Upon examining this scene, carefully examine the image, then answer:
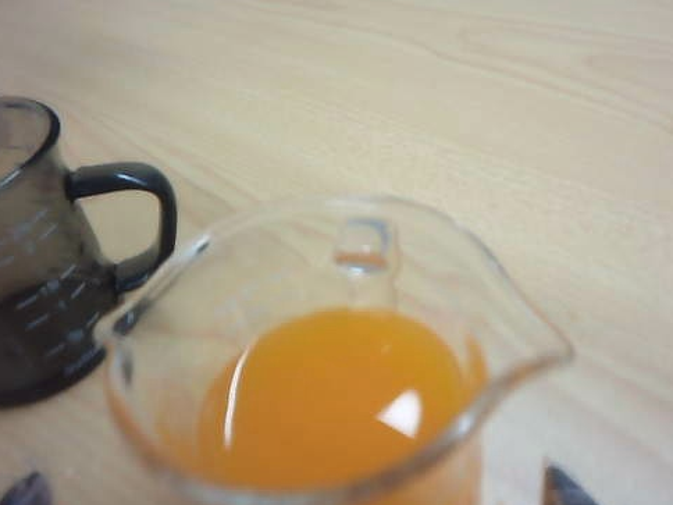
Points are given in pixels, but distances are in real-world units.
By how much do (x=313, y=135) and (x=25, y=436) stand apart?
14.8 centimetres

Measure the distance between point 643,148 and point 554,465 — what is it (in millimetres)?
131

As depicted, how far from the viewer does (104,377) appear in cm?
17.3

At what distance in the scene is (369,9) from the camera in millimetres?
354

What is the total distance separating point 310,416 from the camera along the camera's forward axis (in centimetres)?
10.2

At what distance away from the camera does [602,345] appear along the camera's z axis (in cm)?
15.9

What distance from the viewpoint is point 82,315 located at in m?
0.17

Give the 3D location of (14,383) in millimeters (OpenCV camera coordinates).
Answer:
(-82, 33, 165)

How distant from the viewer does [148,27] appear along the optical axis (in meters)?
0.38

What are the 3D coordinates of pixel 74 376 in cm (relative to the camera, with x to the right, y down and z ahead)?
(-6.9, 3.3, 17.2)

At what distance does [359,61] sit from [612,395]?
0.21 meters

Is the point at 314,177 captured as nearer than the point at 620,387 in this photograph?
No

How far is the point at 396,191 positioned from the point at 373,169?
0.68 inches

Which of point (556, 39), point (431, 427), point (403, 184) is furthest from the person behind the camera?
point (556, 39)

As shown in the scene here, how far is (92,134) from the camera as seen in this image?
28.2cm

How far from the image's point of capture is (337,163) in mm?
238

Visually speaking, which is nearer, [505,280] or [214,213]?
[505,280]
